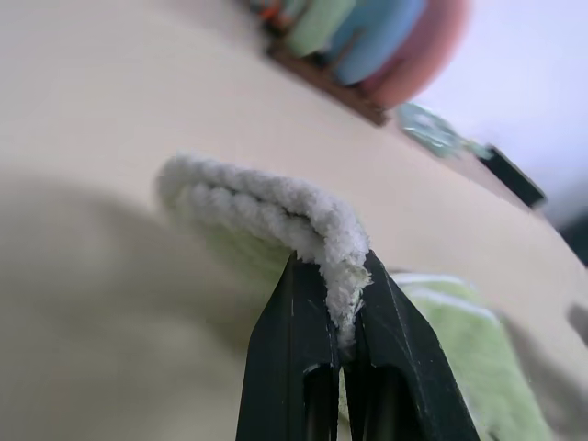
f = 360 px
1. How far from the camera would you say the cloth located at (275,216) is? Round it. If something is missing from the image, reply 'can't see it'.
Roughly 3 inches from the viewpoint.
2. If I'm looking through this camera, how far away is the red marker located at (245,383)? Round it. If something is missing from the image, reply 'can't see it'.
can't see it
